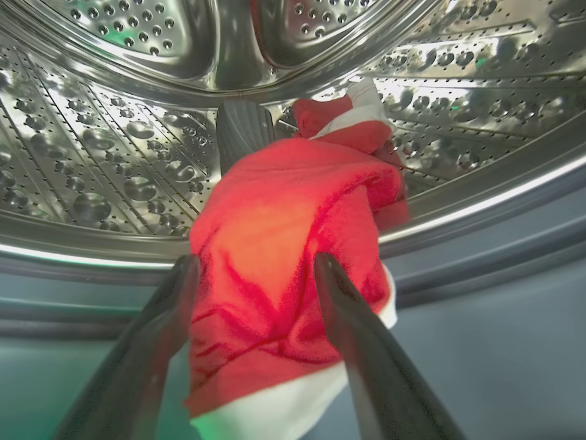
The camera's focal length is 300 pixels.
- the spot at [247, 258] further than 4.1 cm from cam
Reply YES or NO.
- YES.
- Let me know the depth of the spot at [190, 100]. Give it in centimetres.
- 30.6 cm.
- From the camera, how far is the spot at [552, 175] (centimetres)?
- 11.6 cm.
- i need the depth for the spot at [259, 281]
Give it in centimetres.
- 9.6 cm.
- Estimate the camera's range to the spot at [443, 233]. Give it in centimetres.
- 13.3 cm.
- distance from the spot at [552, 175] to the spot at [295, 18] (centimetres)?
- 27.8 cm.
